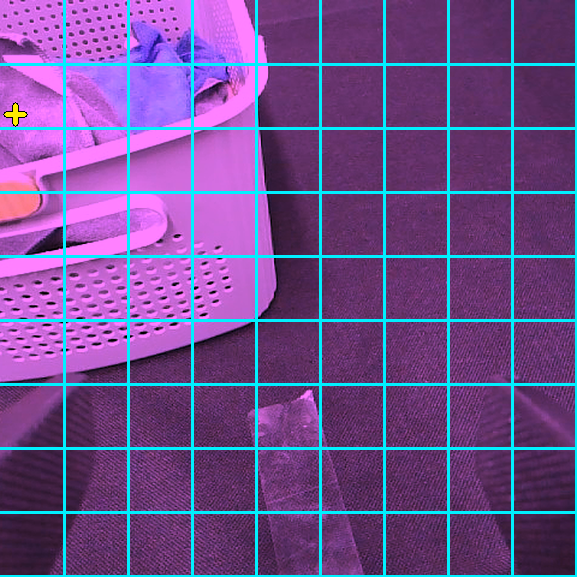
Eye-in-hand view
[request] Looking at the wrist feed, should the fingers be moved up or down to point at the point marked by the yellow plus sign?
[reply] up
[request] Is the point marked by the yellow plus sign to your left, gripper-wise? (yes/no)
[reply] yes
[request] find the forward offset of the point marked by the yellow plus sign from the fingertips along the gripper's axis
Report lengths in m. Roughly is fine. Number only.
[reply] 0.32
